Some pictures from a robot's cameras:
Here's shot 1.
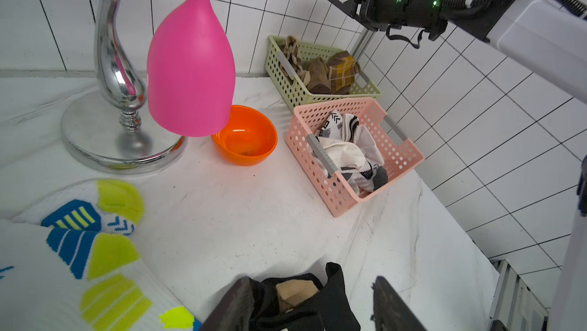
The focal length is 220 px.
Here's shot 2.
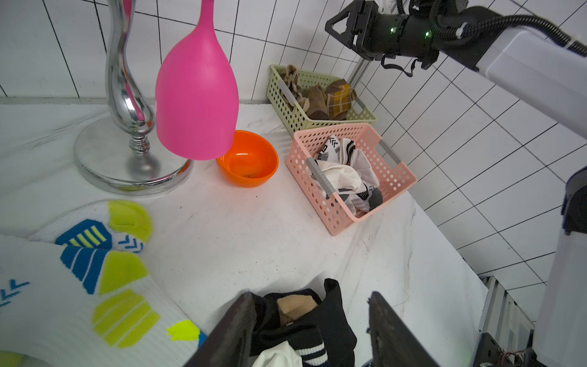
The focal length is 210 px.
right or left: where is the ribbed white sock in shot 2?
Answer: left
